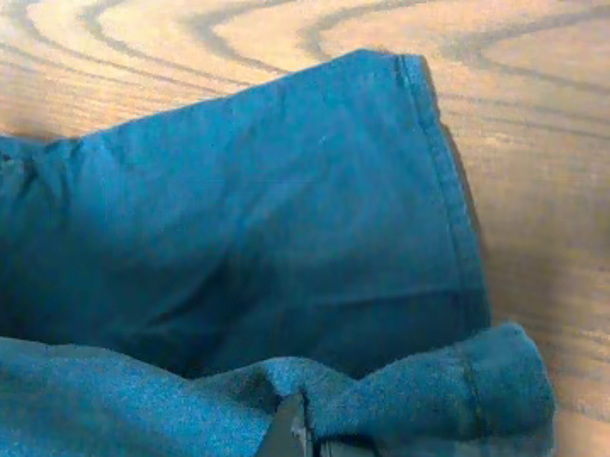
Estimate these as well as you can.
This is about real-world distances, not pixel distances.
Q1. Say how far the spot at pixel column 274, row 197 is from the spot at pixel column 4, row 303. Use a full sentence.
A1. The distance from the spot at pixel column 274, row 197 to the spot at pixel column 4, row 303 is 20 cm.

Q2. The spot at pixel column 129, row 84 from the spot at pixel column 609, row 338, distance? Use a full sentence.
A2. The distance from the spot at pixel column 129, row 84 to the spot at pixel column 609, row 338 is 36 cm.

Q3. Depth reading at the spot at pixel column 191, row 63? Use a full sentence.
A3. The spot at pixel column 191, row 63 lies at roughly 41 cm from the camera.

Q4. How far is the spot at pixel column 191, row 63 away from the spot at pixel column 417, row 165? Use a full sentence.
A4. As the crow flies, the spot at pixel column 191, row 63 to the spot at pixel column 417, row 165 is 19 cm.

